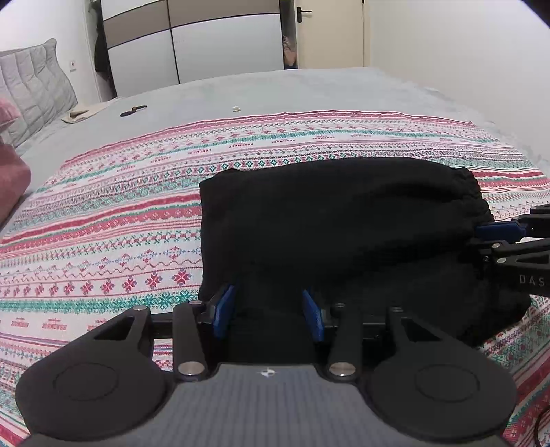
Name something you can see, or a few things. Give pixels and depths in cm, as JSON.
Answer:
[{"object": "black pants", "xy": [337, 220], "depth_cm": 18.5}, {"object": "patterned blanket", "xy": [113, 206], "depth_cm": 29.4}, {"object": "grey bed sheet", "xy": [275, 89], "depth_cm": 70.5}, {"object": "wardrobe", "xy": [192, 45], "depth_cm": 150.6}]

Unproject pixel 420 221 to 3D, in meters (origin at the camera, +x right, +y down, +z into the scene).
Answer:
(0.123, -0.011, 0.178)

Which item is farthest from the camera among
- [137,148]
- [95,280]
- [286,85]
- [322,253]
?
[286,85]

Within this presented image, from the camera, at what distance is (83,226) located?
26.9cm

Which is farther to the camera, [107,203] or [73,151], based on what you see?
[73,151]

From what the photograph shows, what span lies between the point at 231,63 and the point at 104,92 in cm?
115.2

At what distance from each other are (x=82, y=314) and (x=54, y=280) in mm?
73

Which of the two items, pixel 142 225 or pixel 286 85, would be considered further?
pixel 286 85

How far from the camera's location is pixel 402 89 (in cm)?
73.0

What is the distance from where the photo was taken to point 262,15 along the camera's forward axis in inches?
55.08

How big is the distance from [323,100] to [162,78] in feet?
5.667

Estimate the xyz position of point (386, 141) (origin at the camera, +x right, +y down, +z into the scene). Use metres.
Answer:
(0.202, -0.160, 0.380)

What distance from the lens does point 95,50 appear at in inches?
53.73

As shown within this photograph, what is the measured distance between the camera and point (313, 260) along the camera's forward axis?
171 millimetres

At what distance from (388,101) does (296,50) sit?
4.998 ft

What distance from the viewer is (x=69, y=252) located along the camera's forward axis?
23.5 cm

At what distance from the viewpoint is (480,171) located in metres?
0.309

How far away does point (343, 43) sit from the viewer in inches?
75.60
